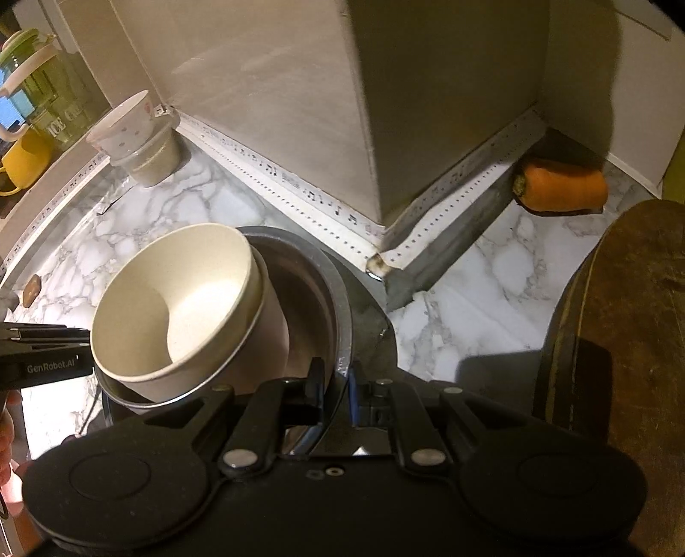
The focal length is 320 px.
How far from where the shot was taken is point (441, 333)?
0.214 meters

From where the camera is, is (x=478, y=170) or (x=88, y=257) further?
(x=88, y=257)

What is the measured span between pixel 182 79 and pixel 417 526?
0.386 meters

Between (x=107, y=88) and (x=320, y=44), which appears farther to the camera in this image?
(x=107, y=88)

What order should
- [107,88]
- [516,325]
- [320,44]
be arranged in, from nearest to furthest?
[320,44]
[516,325]
[107,88]

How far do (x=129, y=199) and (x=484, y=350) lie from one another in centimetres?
50.1

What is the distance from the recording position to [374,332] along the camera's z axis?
0.736 ft

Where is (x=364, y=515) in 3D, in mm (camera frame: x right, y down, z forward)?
(5, 37, 43)

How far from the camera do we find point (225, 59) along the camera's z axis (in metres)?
0.164

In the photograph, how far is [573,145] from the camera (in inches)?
8.60

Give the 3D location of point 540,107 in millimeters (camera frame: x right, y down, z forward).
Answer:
(198, -175, 225)

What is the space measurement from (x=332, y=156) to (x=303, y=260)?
5.8 cm

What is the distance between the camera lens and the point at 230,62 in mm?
162

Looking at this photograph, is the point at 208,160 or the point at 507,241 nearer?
the point at 507,241

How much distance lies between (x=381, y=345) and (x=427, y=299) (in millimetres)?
49

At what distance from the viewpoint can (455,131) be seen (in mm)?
166

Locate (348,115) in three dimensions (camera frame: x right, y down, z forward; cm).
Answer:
(0.6, -7.5, 12.4)

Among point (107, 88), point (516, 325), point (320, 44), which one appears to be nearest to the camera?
point (320, 44)

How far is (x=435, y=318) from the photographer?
0.221 meters

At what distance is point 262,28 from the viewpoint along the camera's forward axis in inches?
4.44

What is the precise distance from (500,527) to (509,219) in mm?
271

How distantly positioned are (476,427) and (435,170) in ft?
0.509

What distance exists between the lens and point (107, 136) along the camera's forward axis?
299 millimetres
